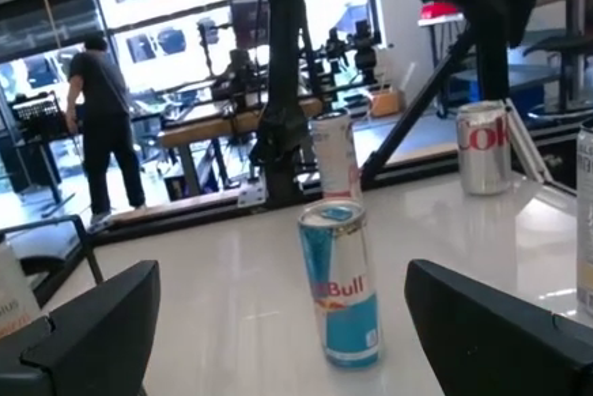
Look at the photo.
1. Does the aluminium beverage can at (333, 218) fit in 4 inches of space side to side?
yes
2. What's your best estimate of how long the aluminium beverage can at (333, 218) is?
5.6 inches
3. What would the Coke can at (480, 121) measure tip to tip?
5.2 inches
4. Which sits in front relative to the camera, the aluminium beverage can at (333, 218) or the Coke can at (480, 121)?
the aluminium beverage can
